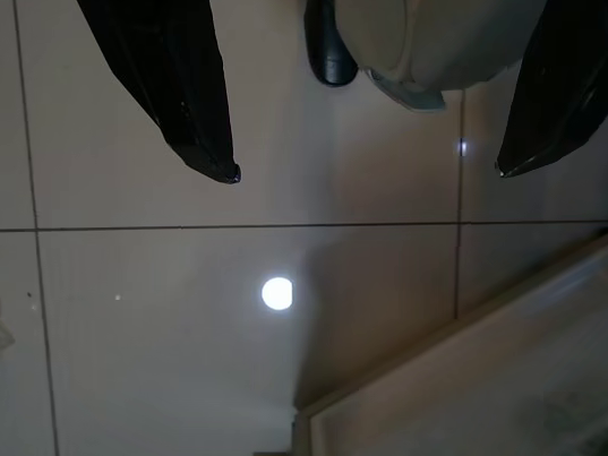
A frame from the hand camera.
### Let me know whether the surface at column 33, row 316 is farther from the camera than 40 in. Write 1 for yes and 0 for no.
0

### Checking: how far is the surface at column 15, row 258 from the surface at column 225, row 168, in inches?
About 26.0 in.

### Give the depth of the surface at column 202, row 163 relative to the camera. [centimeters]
About 10.1 cm.

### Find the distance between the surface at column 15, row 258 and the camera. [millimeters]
About 647 mm.

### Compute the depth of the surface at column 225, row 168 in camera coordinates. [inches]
About 4.3 in.

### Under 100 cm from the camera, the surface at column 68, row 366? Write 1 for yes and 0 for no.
1

